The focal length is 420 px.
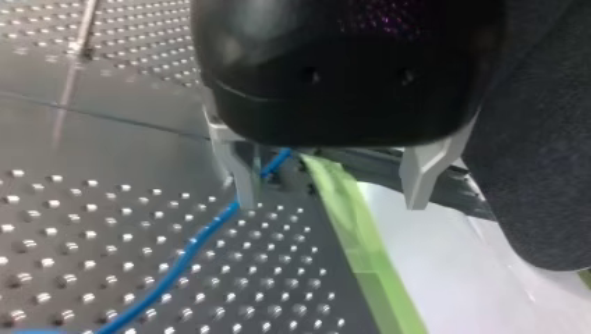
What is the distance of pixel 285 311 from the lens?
27.5cm

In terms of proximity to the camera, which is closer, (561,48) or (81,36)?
(81,36)

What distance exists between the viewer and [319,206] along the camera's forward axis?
14.73 inches

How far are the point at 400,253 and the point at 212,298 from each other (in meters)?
0.20

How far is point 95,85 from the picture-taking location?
0.33 metres

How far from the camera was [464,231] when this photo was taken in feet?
1.61

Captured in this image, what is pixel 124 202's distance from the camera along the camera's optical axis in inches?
10.60

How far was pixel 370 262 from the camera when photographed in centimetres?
35.6

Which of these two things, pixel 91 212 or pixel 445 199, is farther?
pixel 445 199

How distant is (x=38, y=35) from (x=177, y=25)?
0.16 metres

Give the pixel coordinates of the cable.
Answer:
(188,253)

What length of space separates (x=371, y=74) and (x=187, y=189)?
0.807ft

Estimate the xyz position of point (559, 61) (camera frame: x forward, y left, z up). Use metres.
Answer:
(0.514, -0.314, 0.144)

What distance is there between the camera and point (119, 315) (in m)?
0.22

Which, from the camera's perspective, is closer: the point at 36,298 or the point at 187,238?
the point at 36,298

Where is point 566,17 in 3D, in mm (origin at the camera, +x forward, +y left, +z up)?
(505, -318, 195)

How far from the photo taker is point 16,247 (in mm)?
216

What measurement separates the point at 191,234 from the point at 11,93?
15.3 centimetres
